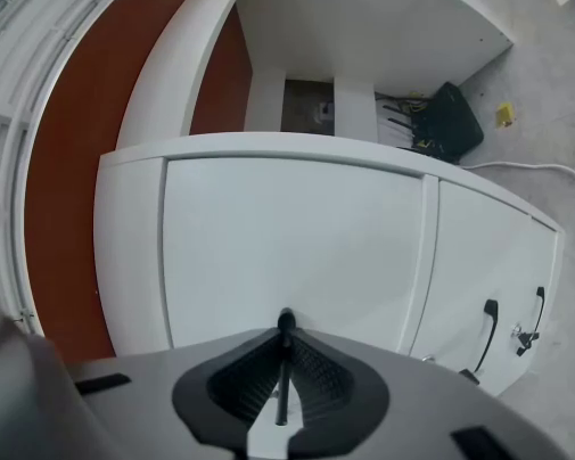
Is the spot at (210,183) out past 4 cm from the camera?
=> Yes
Say the depth of the spot at (376,150). (Unit: cm) Answer in a sentence.
=> It's 9.2 cm away.
what depth is the white drawer seen at (292,243) at
(Unit: cm) Answer in a sentence.
=> It's roughly 9.1 cm from the lens.
Quick one: depth of the spot at (165,278) in cm? Tell me briefly.
=> Estimated at 9.1 cm.
How far does the camera sit from the spot at (270,171) in cm? Tell me briefly.
=> 9.2 cm, roughly.
